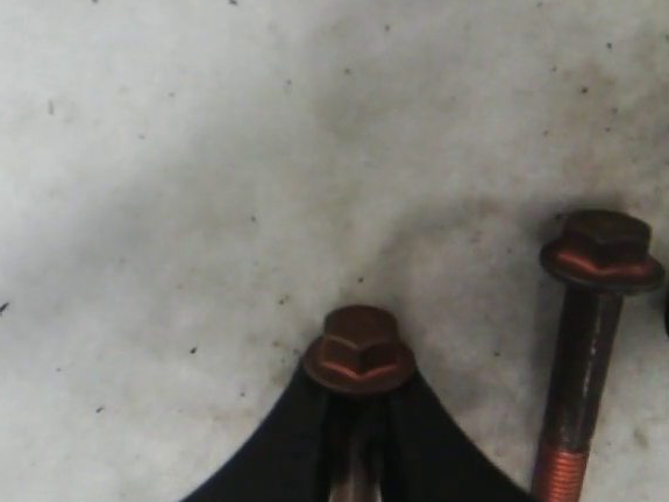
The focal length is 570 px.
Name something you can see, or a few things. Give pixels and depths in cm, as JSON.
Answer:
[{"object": "bolt", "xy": [358, 351], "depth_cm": 10.0}]

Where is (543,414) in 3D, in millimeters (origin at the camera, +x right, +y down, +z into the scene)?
(42, 33, 117)

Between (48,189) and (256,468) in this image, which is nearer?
(256,468)

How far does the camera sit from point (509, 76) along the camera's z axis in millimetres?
92

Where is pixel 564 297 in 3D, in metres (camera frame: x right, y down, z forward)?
(0.040, 0.008, 0.100)

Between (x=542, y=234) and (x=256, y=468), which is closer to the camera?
(x=256, y=468)

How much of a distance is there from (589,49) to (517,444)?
0.078 meters

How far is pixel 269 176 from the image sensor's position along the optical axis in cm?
9.7

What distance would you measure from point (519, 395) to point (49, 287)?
9.0cm

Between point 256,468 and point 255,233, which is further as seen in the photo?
point 255,233

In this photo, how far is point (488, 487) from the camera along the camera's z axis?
7.2 centimetres

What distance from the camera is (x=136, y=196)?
97 mm

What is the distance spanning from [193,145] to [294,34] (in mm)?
24

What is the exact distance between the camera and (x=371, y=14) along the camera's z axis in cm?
8.8

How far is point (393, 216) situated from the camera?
0.100m

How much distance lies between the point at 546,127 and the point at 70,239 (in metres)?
0.083

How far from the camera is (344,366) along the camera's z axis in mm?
100

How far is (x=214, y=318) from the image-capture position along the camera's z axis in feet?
0.348
